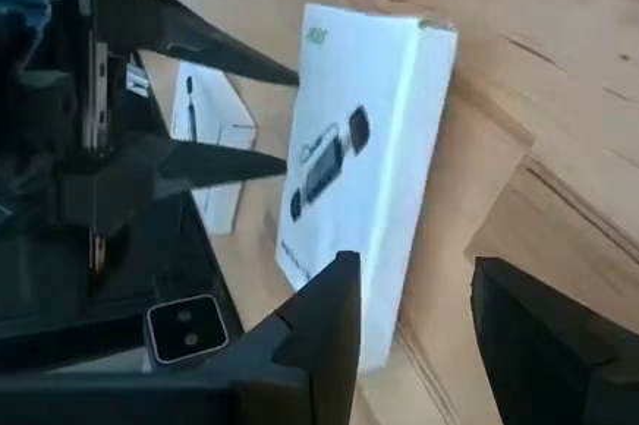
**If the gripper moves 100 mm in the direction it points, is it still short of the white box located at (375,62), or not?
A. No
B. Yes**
A

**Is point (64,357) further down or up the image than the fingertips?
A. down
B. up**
A

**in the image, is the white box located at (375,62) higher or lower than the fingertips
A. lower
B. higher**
B

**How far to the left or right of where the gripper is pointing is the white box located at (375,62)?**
Left 1.1 cm.

